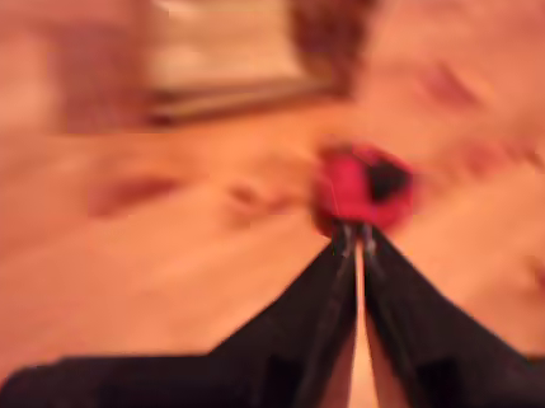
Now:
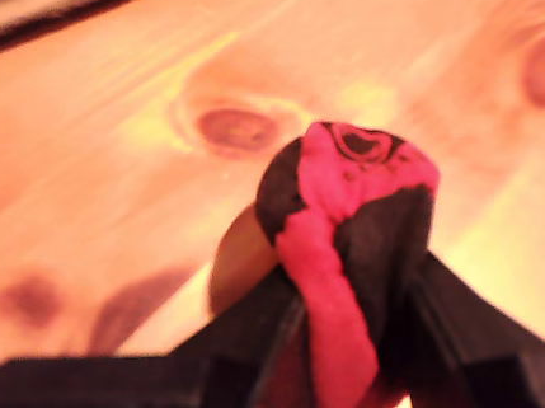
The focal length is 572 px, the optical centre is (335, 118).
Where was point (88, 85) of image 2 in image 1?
[272, 130]
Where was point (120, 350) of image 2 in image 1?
[274, 217]
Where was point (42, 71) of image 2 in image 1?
[254, 123]
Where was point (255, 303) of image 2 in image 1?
on the gripper
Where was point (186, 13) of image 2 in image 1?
[315, 111]
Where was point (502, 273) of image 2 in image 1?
[440, 232]
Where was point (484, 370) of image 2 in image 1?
on the gripper
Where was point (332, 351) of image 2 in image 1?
moved
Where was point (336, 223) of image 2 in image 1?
moved
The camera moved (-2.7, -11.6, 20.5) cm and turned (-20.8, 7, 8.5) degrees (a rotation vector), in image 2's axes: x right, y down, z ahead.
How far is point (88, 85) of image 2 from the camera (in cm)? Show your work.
In image 1: (272, 130)
Lens distortion: small
Corrected for the turn = (272, 130) rotated by (20.8, -7, -8.5) degrees = (180, -71)
Parallax in y = -71 - 85 = -156 px
Pixels from centre = -71 - 118 = -189 px
Depth = (focal length × move down - pixels from centre × move ahead) / parallax = (572 × (-11.6) - (-189) × 20.5) / (-156) = (-6635.2 - (-3874.5)) / (-156) = -2760.7 / (-156) = 17.7 cm
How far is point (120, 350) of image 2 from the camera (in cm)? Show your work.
In image 1: (274, 217)
Lens distortion: small
Corrected for the turn = (274, 217) rotated by (20.8, -7, -8.5) degrees = (201, 21)
Parallax in y = 21 - 350 = -329 px
Pixels from centre = 21 - 118 = -97 px
Depth = (focal length × move down - pixels from centre × move ahead) / parallax = (572 × (-11.6) - (-97) × 20.5) / (-329) = (-6635.2 - (-1988.5)) / (-329) = -4646.7 / (-329) = 14.1 cm
